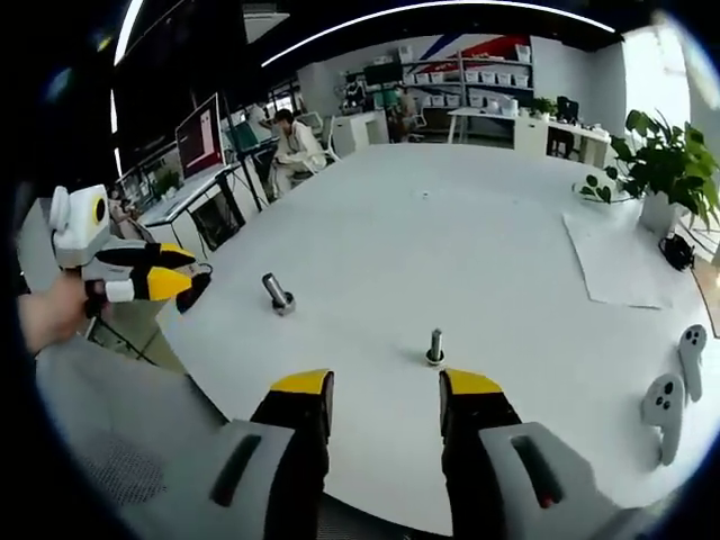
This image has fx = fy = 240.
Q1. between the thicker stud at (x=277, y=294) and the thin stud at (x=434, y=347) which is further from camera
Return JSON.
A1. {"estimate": "thicker stud"}

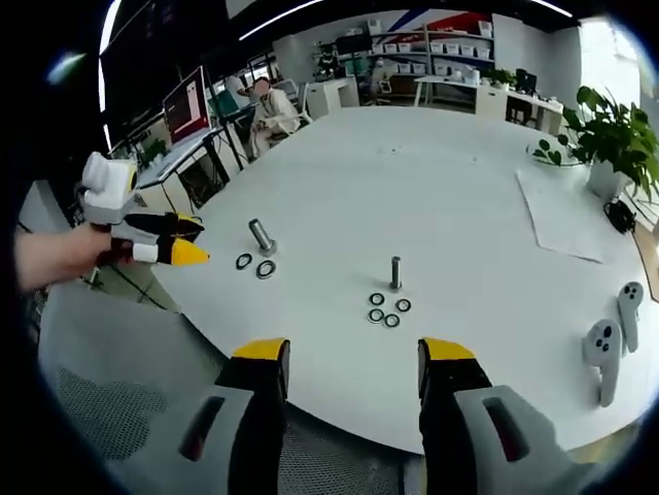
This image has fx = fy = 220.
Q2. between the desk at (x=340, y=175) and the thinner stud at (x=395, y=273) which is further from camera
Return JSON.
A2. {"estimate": "desk"}

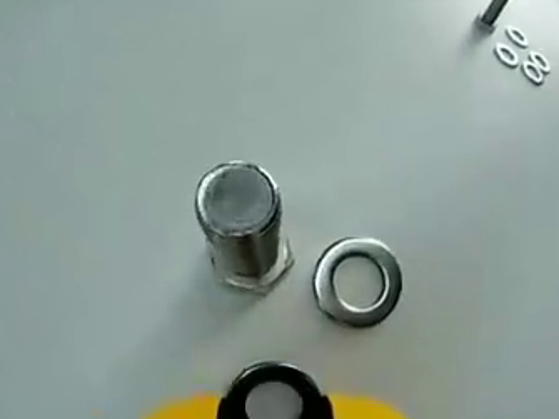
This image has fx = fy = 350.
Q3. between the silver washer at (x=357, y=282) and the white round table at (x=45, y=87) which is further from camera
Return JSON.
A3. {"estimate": "white round table"}

